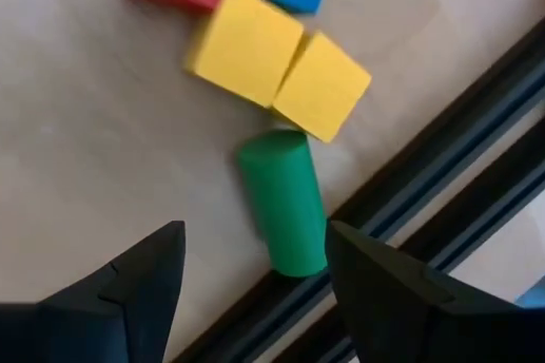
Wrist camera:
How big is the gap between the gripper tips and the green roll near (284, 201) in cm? 3.1 centimetres.
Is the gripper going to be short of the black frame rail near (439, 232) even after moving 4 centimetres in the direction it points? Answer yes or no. Yes.
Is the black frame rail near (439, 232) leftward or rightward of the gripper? Right.
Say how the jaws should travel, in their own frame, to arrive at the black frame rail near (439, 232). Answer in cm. Right 11.1 centimetres; down 4.1 centimetres; forward 7.1 centimetres.
